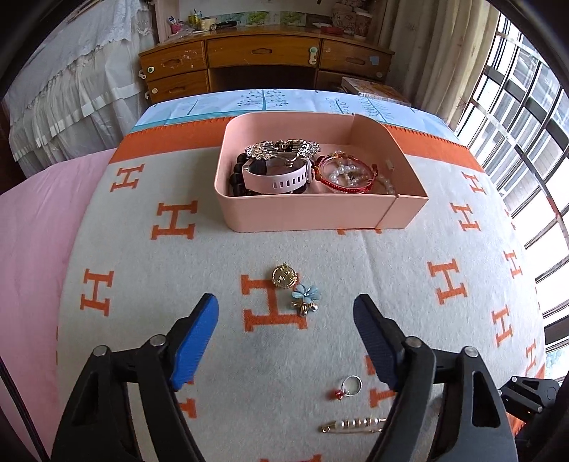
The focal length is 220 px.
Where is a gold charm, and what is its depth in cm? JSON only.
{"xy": [283, 275], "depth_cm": 16.5}
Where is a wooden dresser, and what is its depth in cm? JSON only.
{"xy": [263, 60], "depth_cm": 71.4}
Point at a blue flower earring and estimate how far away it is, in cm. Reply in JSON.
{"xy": [305, 297], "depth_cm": 15.1}
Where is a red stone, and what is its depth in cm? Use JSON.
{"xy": [350, 386], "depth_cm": 12.8}
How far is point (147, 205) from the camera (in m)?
0.199
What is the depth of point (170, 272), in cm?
16.6
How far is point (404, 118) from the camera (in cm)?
32.8
